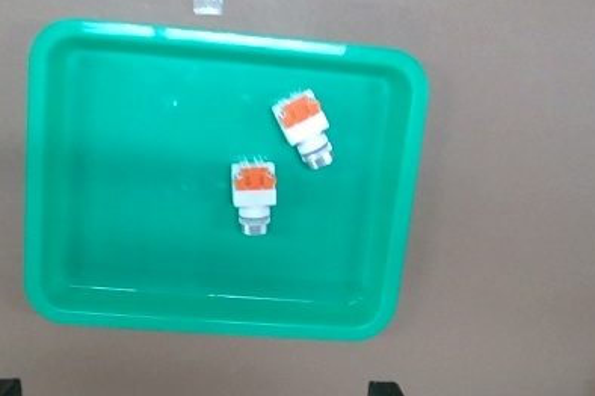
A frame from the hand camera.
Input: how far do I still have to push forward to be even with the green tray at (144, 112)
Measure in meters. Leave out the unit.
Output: 0.354
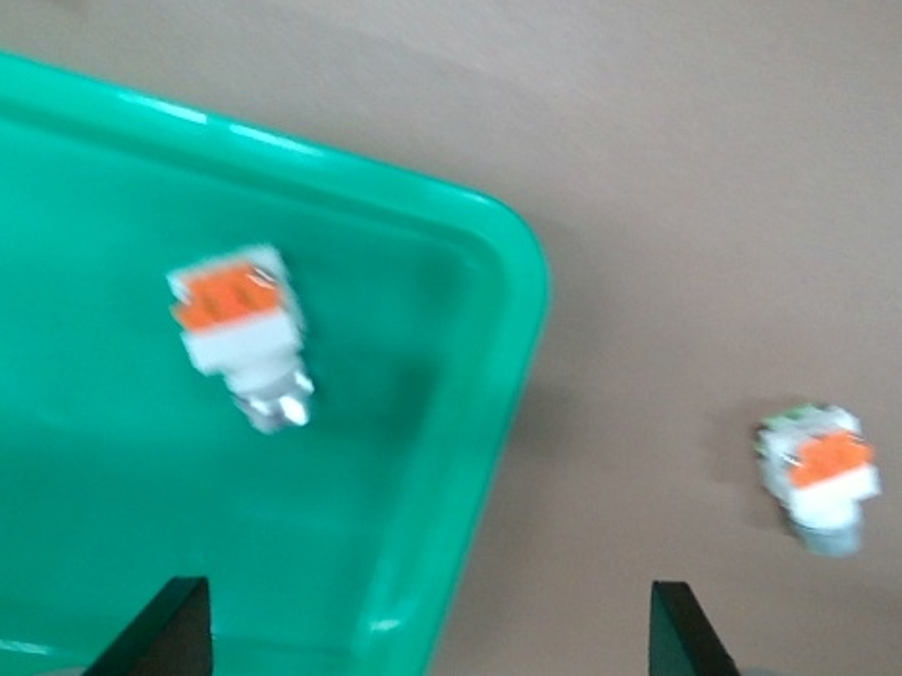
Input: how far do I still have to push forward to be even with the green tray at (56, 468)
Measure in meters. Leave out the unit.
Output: 0.128
